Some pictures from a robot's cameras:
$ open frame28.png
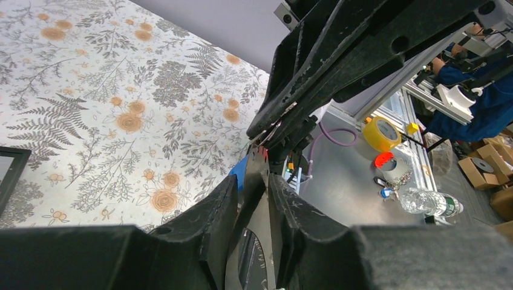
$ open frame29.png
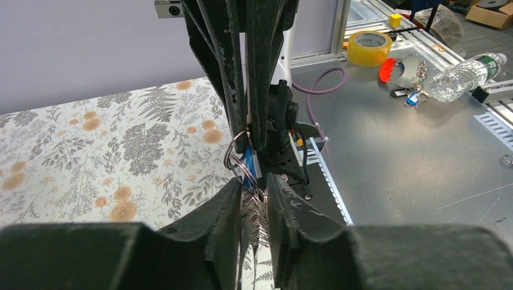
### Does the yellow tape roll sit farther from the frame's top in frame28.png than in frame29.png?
yes

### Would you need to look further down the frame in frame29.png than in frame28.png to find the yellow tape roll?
no

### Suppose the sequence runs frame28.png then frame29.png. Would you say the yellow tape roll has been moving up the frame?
yes

